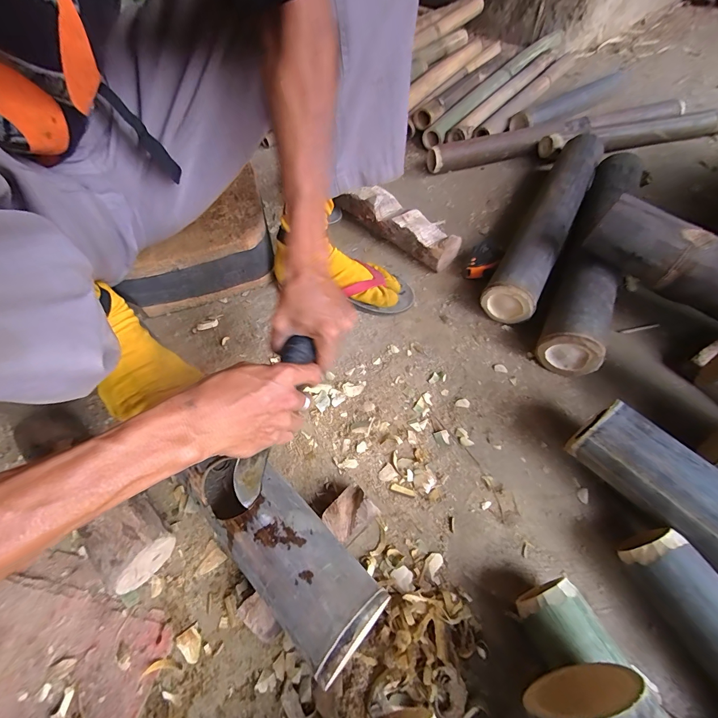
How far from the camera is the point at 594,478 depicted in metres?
0.410

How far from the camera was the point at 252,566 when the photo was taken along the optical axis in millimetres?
301

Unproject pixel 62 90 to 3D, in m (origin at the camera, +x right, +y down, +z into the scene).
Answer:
(-0.172, -0.156, 0.200)

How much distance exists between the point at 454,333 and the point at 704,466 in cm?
31.8

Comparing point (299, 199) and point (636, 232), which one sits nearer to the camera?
point (299, 199)

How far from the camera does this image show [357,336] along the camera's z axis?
55.3cm

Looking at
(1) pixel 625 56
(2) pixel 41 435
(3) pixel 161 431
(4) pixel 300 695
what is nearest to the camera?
(3) pixel 161 431

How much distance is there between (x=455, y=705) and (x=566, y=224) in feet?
2.159

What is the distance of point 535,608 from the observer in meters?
0.310

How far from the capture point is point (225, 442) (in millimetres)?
265

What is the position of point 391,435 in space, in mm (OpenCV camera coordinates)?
(43, 102, 459)

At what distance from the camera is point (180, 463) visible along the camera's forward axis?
0.242 m

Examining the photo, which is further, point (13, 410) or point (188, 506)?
point (13, 410)

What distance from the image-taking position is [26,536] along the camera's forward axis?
7.41 inches

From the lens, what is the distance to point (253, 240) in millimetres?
542

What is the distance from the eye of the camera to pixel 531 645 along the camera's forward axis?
1.051 ft

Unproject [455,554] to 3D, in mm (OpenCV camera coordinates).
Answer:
(106, 216, 381)

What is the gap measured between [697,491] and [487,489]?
190 mm

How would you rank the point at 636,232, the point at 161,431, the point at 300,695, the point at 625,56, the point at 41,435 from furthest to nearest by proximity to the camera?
the point at 625,56, the point at 636,232, the point at 41,435, the point at 300,695, the point at 161,431

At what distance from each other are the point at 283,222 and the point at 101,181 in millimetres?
230

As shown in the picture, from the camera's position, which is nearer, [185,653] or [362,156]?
[185,653]

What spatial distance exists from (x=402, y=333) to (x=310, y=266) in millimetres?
251

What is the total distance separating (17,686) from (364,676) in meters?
0.332
